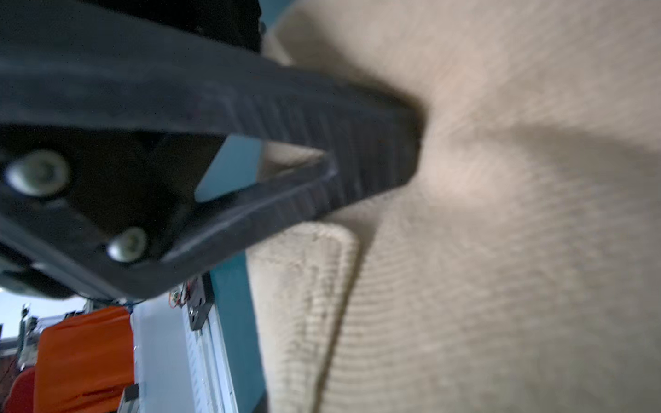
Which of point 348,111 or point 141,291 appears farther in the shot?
point 141,291

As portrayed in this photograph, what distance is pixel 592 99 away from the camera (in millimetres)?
43

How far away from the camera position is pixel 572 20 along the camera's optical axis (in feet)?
0.138

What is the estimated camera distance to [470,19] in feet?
0.154

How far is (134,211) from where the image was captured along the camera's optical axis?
6.7 centimetres

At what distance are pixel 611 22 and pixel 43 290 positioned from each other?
12.0 cm

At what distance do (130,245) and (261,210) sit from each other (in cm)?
2.7

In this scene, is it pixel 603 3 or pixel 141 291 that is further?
pixel 141 291

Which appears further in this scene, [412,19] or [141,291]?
[141,291]

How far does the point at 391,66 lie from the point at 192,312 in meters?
0.402

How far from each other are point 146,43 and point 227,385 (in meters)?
0.334

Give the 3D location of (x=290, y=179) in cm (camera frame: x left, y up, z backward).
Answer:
(0.8, 0.5, -6.4)

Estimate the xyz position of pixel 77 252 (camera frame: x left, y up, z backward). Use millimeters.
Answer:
(51, -9, -66)

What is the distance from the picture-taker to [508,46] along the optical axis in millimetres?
45

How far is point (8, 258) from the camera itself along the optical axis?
6.9 cm

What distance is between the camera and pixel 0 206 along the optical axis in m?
0.057

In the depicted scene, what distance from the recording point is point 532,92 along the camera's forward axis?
0.044 m

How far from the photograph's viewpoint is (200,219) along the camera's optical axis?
71 mm

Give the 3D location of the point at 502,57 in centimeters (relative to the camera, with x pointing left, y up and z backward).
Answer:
(-2.6, 2.1, -4.5)
